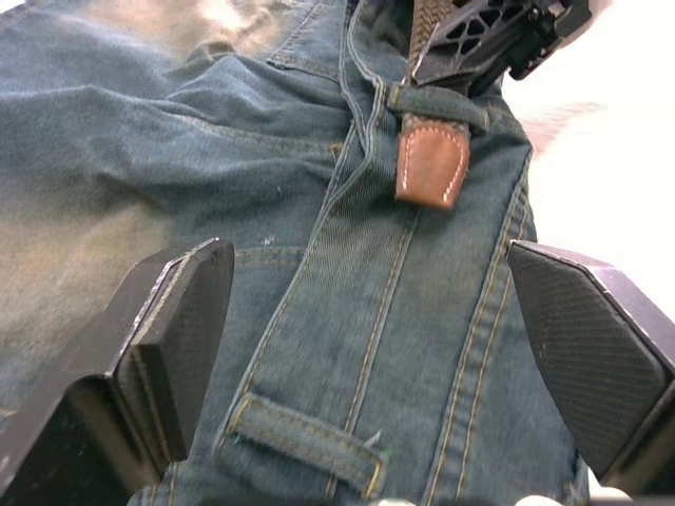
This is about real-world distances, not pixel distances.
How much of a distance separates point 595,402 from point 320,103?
0.179m

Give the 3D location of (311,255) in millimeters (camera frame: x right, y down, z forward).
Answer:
(-10, 2, 163)

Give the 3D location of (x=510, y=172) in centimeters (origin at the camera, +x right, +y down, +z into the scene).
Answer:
(8.2, -3.7, 19.5)

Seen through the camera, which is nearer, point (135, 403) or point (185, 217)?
point (135, 403)

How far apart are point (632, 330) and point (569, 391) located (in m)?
0.020

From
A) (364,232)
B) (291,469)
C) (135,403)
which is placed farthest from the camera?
(364,232)

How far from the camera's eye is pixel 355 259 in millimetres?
166

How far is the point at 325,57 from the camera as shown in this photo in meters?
0.232

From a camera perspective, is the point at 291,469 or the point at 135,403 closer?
the point at 135,403

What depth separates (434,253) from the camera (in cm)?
17.1

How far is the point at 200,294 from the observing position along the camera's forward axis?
0.255 ft

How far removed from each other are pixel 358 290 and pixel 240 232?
0.054 meters

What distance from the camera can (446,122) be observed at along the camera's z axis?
7.03 inches

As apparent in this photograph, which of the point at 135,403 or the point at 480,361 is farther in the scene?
the point at 480,361

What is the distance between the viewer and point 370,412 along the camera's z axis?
0.137 meters

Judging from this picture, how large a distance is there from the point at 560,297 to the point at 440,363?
7.6cm

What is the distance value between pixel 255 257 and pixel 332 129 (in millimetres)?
75

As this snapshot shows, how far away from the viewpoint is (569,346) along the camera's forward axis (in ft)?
0.257

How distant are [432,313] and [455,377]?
2.5 centimetres

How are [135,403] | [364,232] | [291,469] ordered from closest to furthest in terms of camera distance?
[135,403] < [291,469] < [364,232]

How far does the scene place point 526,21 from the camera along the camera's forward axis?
6.82 inches

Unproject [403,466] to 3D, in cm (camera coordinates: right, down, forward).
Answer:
(2.1, 6.7, 12.9)

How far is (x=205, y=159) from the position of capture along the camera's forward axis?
174mm
